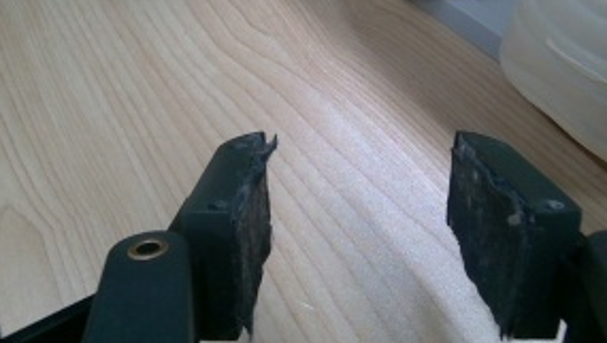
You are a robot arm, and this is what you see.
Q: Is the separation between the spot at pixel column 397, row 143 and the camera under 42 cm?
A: yes
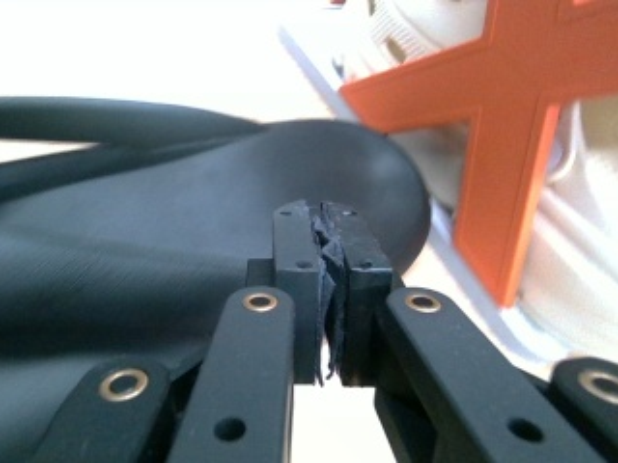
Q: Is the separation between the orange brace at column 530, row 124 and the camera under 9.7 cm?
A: no
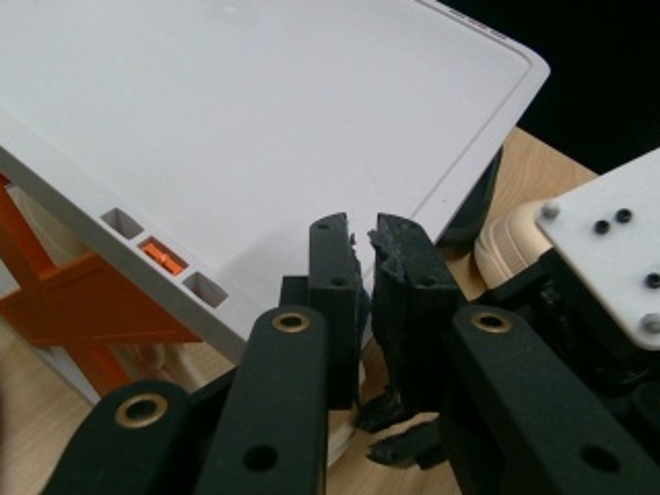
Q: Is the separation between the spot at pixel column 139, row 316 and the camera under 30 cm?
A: yes
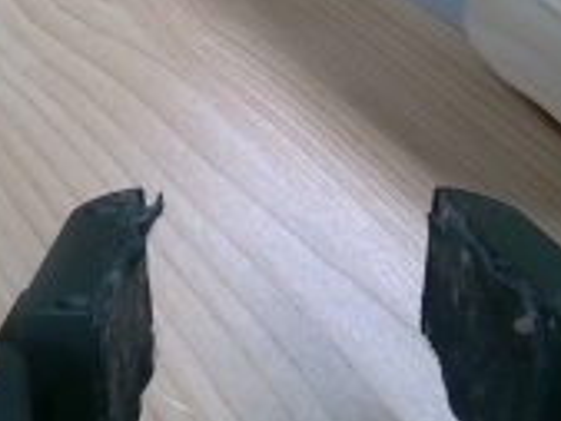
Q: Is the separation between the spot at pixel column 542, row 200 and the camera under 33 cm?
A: yes
